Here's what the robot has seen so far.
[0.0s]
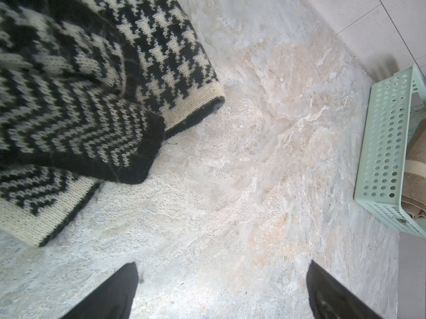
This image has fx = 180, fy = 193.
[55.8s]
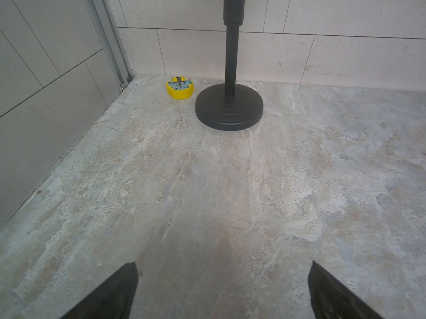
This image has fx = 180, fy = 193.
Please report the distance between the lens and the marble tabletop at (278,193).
19.3 cm
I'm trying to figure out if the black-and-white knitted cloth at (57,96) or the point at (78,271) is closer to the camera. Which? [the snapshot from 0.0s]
The black-and-white knitted cloth at (57,96)
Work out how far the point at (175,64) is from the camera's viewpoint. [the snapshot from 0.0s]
18.1 cm
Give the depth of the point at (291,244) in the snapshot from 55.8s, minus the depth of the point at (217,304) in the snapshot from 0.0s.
-5.8 cm
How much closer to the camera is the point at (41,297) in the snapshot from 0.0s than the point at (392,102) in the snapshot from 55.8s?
14.3 cm
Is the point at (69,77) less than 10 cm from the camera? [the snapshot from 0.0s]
No
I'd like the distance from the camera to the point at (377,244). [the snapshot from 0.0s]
43.2 cm
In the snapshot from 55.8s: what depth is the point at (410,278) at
13.4 cm
